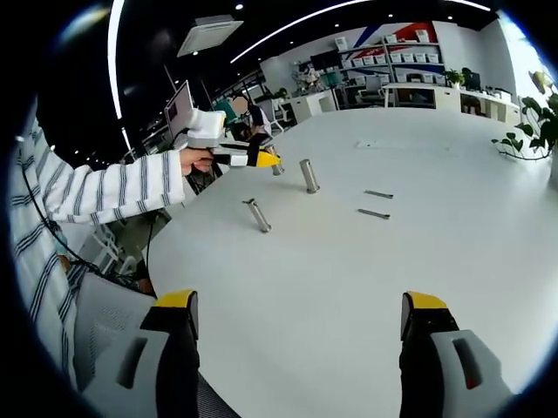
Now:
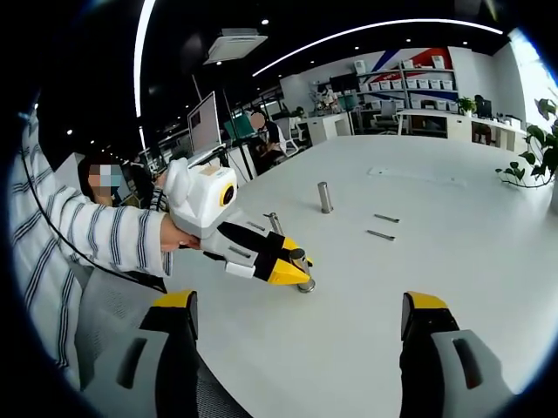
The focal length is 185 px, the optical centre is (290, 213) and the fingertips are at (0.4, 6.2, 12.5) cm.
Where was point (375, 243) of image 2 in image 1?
[368, 222]
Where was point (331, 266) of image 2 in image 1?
[321, 252]
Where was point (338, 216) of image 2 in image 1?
[325, 195]
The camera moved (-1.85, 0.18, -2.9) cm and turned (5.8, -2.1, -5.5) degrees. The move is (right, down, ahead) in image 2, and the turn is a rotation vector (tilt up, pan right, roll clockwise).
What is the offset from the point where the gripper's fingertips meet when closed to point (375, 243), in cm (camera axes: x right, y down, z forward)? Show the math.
Same point in image 1: (368, 222)
Lens distortion: small
Without the rotation = (368, 222) rotated by (-5.8, 2.1, 5.5) degrees = (375, 249)
Shift in y = 249 - 243 = 6 px, too small to triangulate
Depth ≈ 27.4 cm
Right of the camera ≈ 13.7 cm
Down from the camera ≈ 4.9 cm
Offset = (right, down, depth) - fingertips = (13.7, 4.9, 27.4) - (0.4, 6.2, 12.5) = (13.3, -1.3, 14.9) cm
Between the fingers? no
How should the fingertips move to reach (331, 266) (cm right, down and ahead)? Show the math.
Same point in image 1: (321, 252)
Lens distortion: too large to triangulate
Depth ≈ 26.5 cm
Right of the camera ≈ 6.2 cm
Down from the camera ≈ 7.9 cm
Offset = (right, down, depth) - fingertips = (6.2, 7.9, 26.5) - (0.4, 6.2, 12.5) = (5.8, 1.7, 14.0) cm
Between the fingers? no
